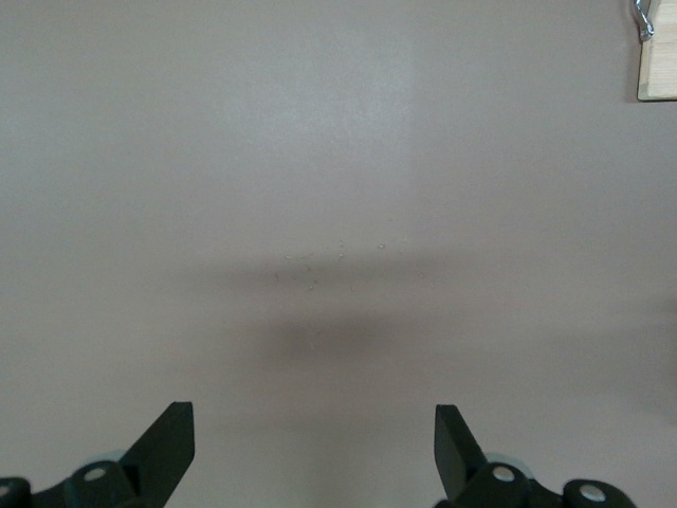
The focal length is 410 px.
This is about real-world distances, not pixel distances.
Between the point at [37, 326] and the point at [54, 220], what's the distance? Tell me briefly. Just about 0.14m.
How far from the camera would you say the point at [549, 355] is? Tell me briefly. Close to 0.51m.
Need depth of the point at [316, 231] from the camera. Tell me briefly. The depth is 0.47m.
How far away does the point at [37, 326] sit from the point where this was shot? Tell me briefly. Close to 0.50m.
Depth estimate for the point at [656, 125], please. Tell me briefly. Roughly 0.45m.
How far would I have to move to get from the point at [549, 355] to the point at [86, 287] in a straight line? Tell me briefly. It comes to 0.57m.
